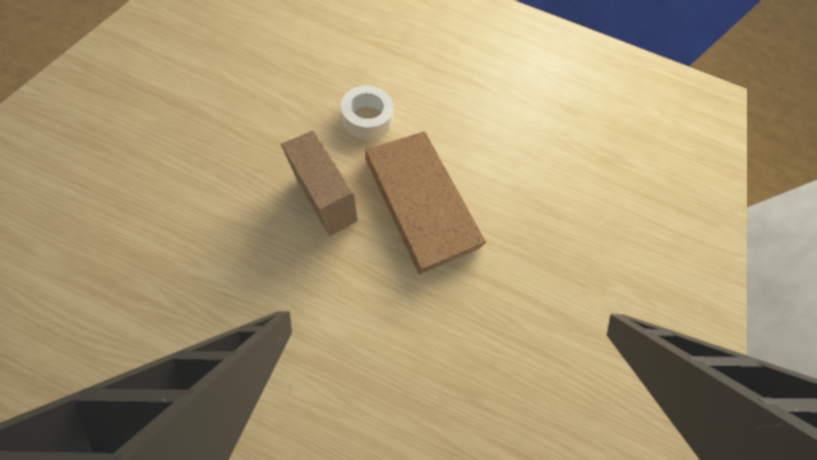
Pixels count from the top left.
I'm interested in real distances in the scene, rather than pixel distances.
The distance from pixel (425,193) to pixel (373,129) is 0.08 meters.
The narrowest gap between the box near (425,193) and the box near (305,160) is 0.03 meters.
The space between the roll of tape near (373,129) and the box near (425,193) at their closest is 0.02 meters.
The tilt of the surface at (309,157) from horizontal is 0°.
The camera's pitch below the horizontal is 68°.
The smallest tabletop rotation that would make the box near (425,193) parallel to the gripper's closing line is 65°.
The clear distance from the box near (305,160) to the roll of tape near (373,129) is 0.04 meters.
